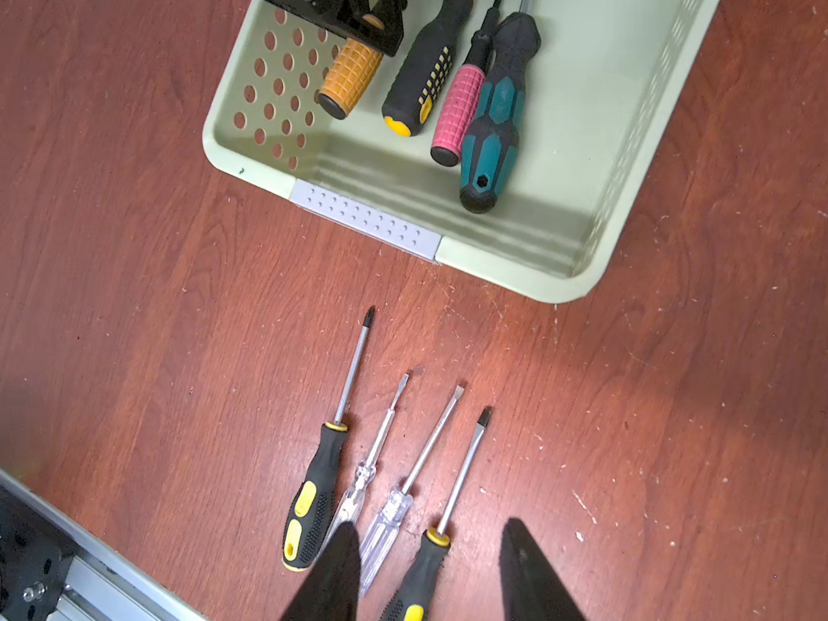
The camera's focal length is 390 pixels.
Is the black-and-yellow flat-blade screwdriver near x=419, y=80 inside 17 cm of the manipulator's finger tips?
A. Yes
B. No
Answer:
B.
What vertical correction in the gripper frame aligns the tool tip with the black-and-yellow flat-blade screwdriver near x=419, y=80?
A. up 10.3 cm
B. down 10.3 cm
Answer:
A.
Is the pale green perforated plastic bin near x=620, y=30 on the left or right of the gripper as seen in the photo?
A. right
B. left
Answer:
A.
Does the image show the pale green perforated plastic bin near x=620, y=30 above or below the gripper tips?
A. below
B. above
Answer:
B.
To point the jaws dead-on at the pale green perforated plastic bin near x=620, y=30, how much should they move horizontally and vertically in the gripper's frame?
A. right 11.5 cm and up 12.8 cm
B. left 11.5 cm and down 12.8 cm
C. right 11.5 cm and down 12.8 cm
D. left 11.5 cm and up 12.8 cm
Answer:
A.
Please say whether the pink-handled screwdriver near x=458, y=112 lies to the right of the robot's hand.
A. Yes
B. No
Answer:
A.
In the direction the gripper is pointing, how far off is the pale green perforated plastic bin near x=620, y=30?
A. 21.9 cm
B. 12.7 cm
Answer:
A.
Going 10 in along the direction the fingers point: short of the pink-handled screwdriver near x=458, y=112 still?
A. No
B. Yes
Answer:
A.
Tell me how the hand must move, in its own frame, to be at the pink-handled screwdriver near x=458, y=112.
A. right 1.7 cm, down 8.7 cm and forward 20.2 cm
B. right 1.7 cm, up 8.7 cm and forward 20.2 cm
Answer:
B.
